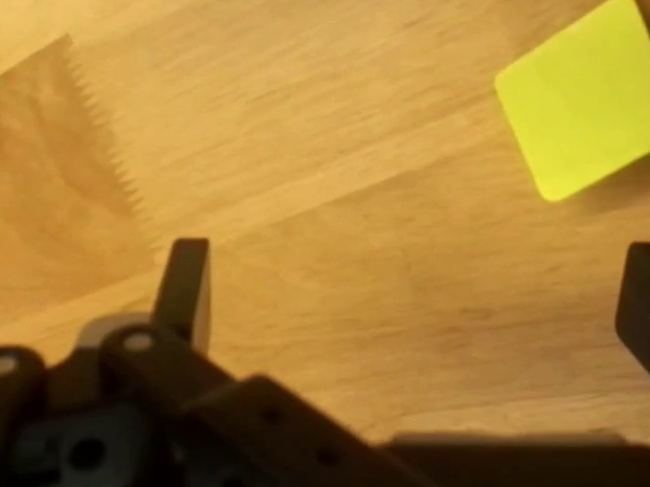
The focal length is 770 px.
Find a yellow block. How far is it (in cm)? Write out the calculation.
Location: (590, 98)
Edge pixels: (553, 36), (624, 165)
Apparent size = √((624 − 553)² + (165 − 36)²) = 147 px
Actual size ≈ 2.8 cm
Distance = focal length × actual size ÷ apparent size = 770 × 2.8 ÷ 147 = 14.7 cm
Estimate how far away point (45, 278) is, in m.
0.26
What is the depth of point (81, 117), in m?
0.24
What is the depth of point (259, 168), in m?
0.22
